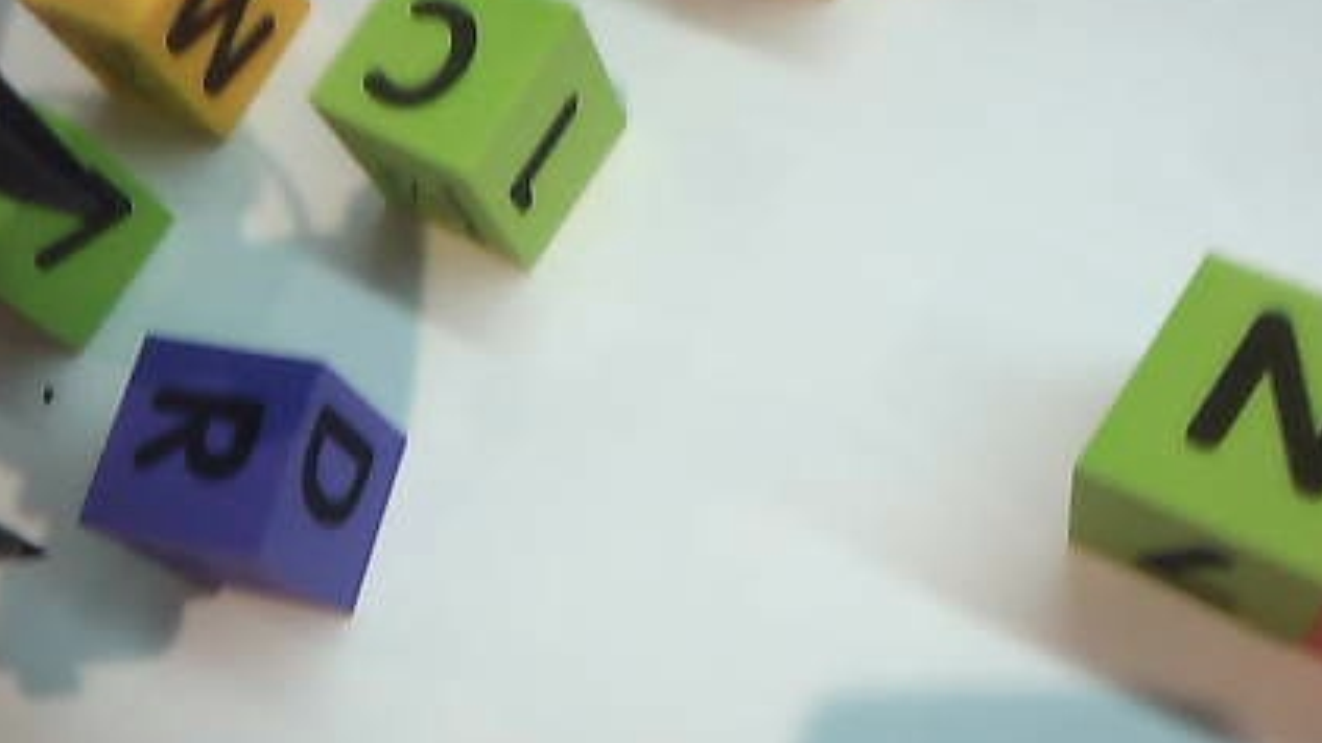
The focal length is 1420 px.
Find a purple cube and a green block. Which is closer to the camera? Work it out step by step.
Purple cube: pixel (245, 468), depth ≈ 32.5 cm
Green block: pixel (1242, 468), depth ≈ 25.9 cm
Depths: 25.9 < 32.5
Closer: green block
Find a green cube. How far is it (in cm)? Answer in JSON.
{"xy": [51, 264], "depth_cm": 39.0}
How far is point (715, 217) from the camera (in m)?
0.366
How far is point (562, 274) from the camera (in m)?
0.375
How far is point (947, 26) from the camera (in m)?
0.363
